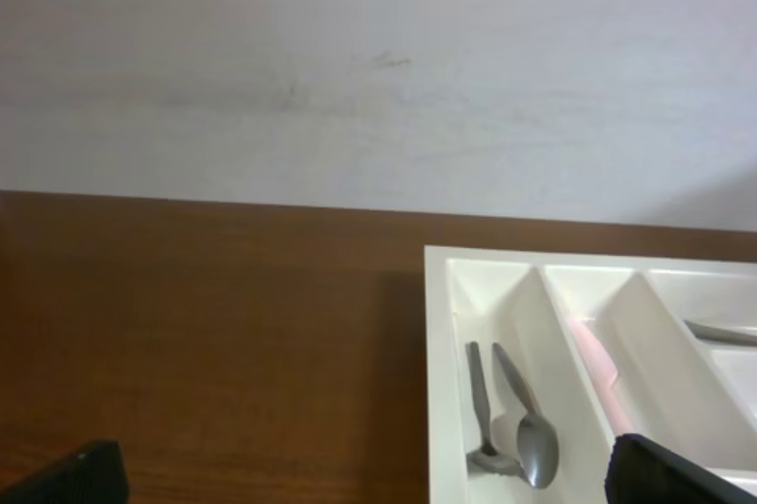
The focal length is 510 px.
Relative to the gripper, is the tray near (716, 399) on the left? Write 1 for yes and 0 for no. 0
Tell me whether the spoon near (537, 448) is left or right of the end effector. right
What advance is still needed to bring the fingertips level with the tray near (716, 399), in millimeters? 170
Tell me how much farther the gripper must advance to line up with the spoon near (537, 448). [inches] 6.2
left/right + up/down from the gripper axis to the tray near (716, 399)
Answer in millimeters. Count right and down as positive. 206, 122
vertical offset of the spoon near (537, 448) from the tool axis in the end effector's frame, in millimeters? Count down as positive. 147
